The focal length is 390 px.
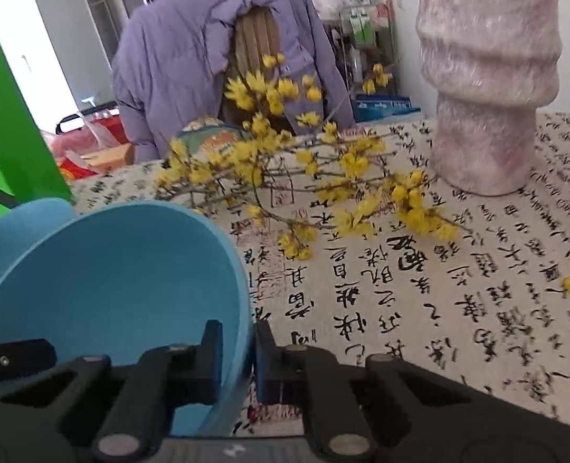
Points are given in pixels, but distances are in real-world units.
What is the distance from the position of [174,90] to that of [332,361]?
0.961 metres

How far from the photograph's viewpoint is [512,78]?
0.840 ft

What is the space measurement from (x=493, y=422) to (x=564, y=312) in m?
0.241

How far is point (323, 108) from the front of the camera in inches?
38.04

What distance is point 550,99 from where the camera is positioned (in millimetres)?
269

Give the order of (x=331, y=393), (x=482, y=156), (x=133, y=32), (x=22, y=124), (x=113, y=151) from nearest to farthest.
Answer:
(x=331, y=393), (x=482, y=156), (x=22, y=124), (x=133, y=32), (x=113, y=151)

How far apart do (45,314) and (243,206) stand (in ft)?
0.794

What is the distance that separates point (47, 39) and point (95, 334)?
2.737m

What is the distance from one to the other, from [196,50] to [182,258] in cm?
87.8

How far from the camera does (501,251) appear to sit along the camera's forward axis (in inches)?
11.27

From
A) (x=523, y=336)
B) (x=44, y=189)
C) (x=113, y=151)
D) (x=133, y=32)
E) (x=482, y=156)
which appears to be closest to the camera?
(x=523, y=336)

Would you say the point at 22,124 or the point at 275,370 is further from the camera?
the point at 22,124

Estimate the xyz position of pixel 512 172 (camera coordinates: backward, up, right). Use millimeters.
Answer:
(-322, 55, 216)

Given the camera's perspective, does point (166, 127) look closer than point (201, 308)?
No

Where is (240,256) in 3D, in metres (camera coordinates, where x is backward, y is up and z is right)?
(-0.331, -0.021, -0.037)

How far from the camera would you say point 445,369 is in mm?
223

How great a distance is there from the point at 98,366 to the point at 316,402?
1.92 inches

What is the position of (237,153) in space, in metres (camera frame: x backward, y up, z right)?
(-0.324, 0.065, -0.039)

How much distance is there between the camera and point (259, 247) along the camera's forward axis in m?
0.337

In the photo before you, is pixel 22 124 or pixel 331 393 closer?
pixel 331 393

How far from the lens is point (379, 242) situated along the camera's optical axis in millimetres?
317

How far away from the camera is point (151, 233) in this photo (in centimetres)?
17.2

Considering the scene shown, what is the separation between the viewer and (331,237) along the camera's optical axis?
333 mm
